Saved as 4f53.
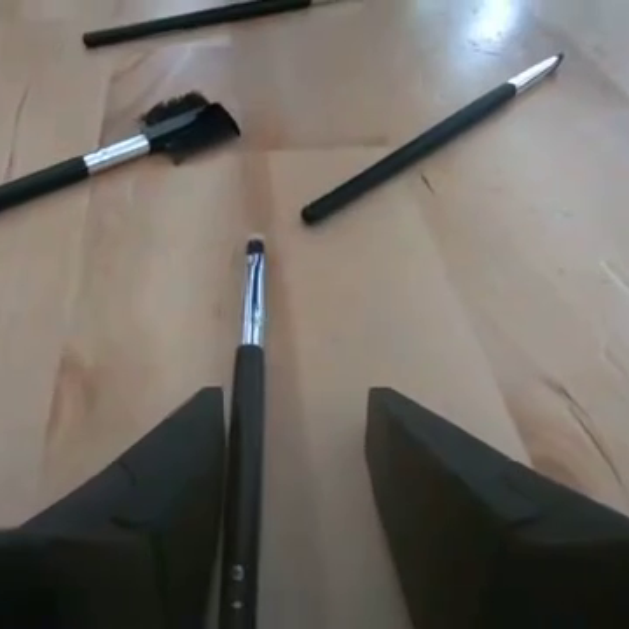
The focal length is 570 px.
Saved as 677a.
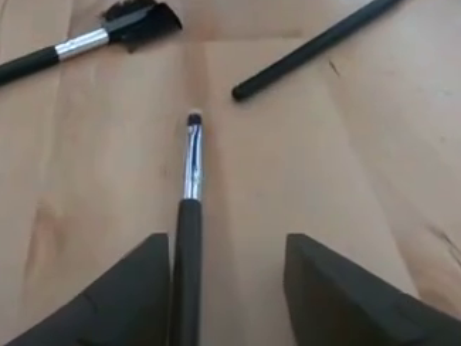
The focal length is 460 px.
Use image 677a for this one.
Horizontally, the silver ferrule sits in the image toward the left.
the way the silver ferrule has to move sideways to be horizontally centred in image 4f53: right.
